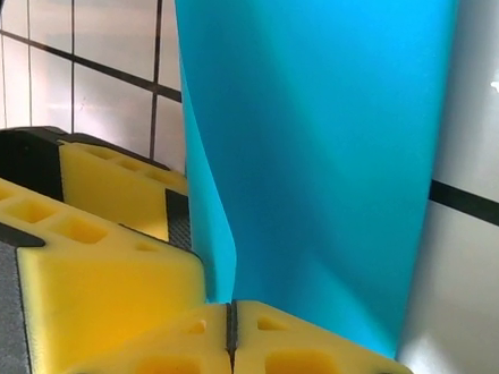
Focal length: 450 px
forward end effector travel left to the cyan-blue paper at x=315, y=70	0.029 metres
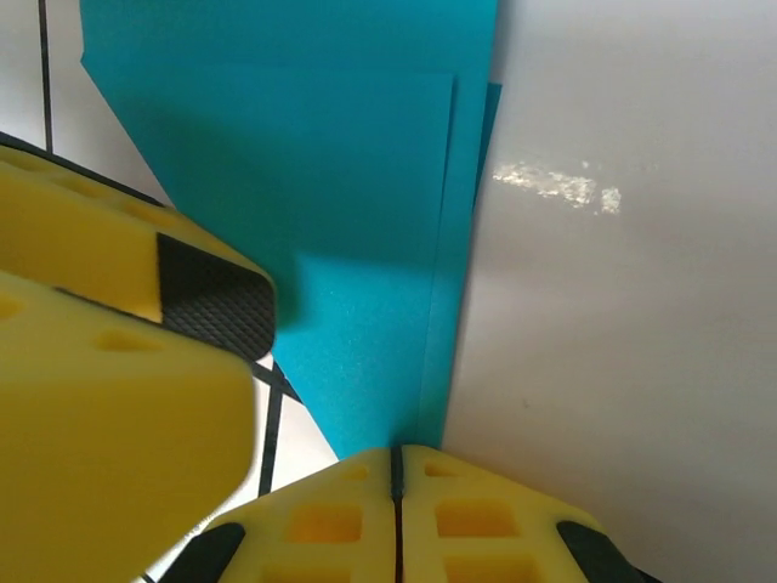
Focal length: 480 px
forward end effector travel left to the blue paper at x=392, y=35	0.017 metres
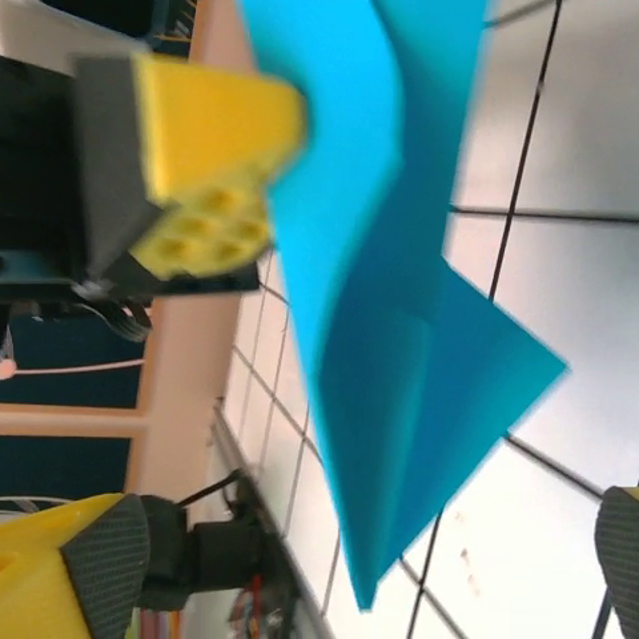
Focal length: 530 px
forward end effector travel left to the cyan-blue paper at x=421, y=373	0.035 metres
